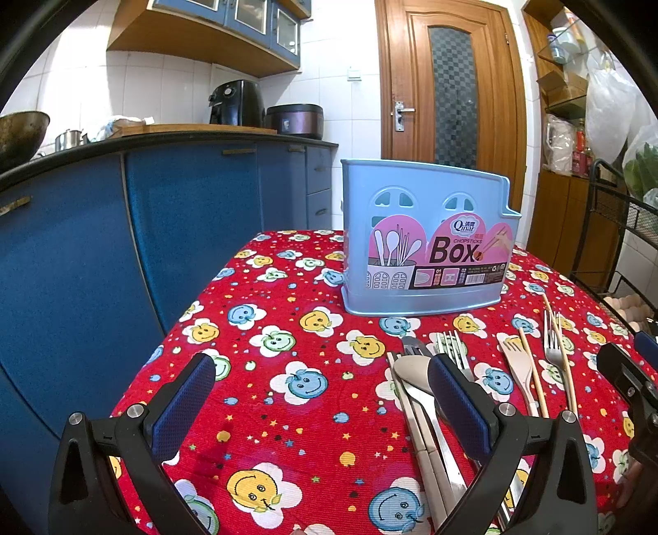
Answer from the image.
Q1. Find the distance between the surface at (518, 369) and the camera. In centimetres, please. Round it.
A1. Maybe 15 centimetres.

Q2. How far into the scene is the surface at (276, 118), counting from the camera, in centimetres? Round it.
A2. Approximately 109 centimetres.

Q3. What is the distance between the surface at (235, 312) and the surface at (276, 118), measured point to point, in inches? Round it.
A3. roughly 48 inches

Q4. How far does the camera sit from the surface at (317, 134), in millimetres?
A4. I'd say 1172 millimetres.

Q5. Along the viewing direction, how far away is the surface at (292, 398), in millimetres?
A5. Close to 156 millimetres.

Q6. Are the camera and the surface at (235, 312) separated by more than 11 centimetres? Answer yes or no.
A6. yes

